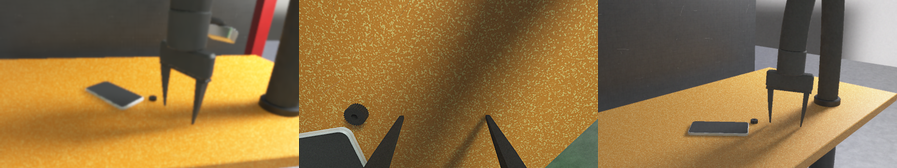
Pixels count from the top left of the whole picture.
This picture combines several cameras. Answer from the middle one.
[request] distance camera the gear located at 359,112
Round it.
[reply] 18 cm.
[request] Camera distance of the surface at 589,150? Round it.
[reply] 111 cm.
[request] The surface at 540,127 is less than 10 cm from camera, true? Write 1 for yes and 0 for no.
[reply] 0
